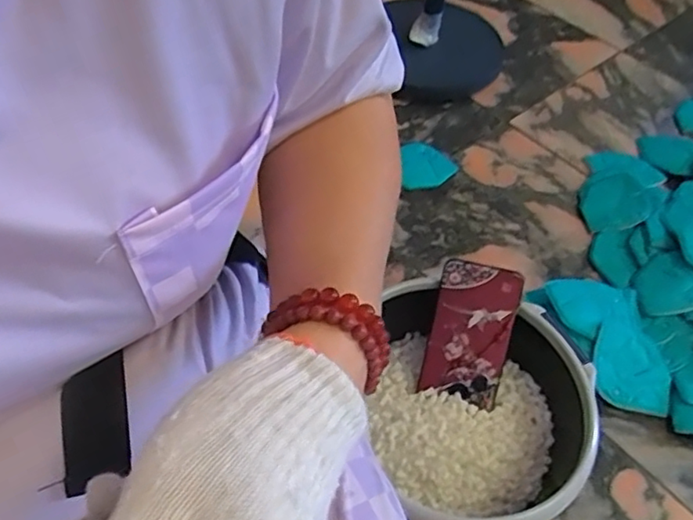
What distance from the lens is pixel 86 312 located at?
0.238 meters

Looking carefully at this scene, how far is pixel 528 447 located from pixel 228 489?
480 millimetres

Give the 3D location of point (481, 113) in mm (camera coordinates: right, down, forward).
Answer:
(265, -291, 1213)

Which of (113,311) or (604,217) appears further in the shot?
(604,217)

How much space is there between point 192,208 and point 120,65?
5.8 centimetres

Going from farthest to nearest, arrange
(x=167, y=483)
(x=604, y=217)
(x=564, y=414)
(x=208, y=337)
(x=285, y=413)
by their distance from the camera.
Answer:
(x=604, y=217) > (x=564, y=414) > (x=208, y=337) > (x=285, y=413) > (x=167, y=483)

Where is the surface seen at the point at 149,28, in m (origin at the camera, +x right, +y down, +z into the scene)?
(-0.066, -0.078, 0.198)

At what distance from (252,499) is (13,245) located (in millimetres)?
117

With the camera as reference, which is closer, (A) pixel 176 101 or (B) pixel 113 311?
(A) pixel 176 101

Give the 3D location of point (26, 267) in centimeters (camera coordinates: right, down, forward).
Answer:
(-11.4, 0.3, 20.6)

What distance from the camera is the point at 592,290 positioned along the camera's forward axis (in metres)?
0.934

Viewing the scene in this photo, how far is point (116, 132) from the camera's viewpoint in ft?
0.676

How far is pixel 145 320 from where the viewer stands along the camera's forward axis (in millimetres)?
267

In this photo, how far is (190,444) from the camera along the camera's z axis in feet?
0.618

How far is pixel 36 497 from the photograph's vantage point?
277mm

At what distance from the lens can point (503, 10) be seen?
1.464m

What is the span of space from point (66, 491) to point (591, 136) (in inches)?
46.02

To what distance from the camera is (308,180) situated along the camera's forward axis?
0.310 metres

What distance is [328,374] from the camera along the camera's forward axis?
0.218 m

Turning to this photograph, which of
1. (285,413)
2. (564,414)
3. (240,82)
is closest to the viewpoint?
(285,413)

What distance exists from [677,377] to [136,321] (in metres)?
0.824

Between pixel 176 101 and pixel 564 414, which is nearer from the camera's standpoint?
pixel 176 101

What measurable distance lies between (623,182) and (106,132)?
1.053 meters
